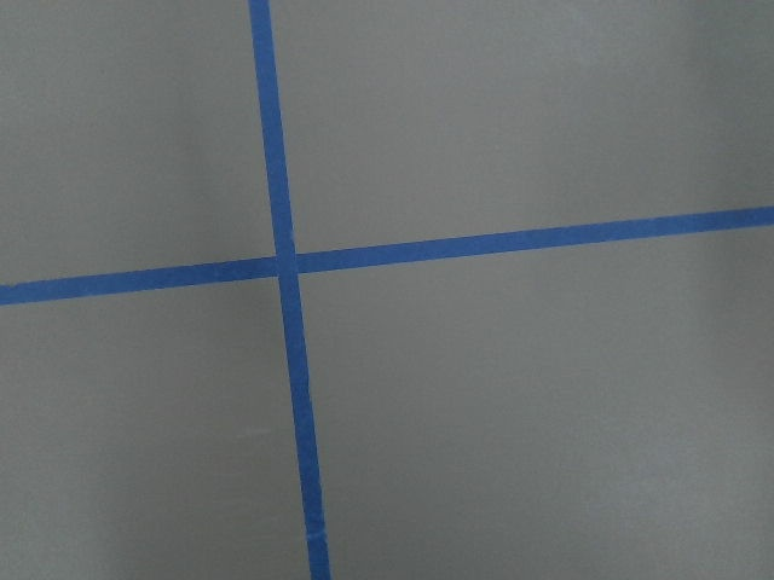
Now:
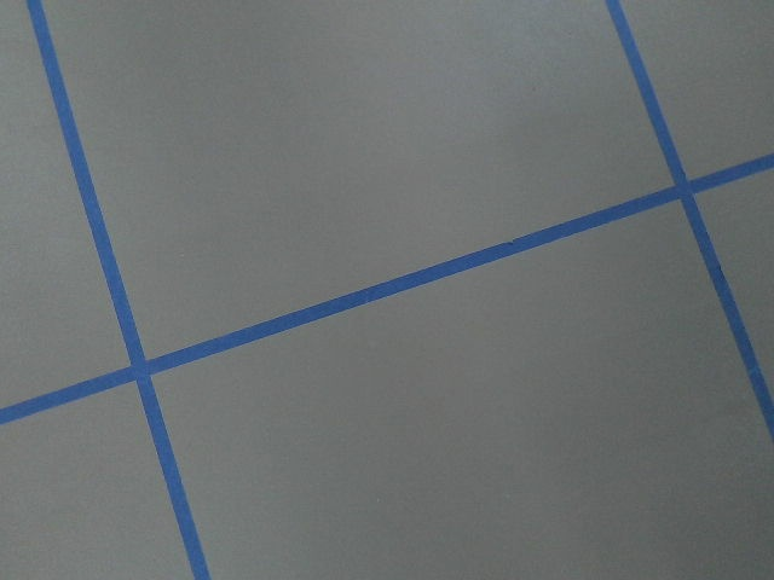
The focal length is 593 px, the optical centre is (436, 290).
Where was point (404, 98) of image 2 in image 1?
out of view
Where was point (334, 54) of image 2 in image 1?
out of view
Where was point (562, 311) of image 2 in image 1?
[89, 383]
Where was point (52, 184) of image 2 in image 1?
out of view
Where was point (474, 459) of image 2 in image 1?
out of view
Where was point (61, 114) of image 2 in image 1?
out of view
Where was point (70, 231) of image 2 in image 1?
out of view
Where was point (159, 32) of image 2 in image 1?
out of view
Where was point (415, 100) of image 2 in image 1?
out of view
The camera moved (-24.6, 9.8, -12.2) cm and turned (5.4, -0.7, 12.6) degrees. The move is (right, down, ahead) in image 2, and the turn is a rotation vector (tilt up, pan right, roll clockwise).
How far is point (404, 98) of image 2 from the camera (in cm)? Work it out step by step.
In image 1: out of view, so can't triangulate
Estimated depth ≈ 42.9 cm
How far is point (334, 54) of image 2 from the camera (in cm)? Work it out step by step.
In image 1: out of view, so can't triangulate
Estimated depth ≈ 43.0 cm
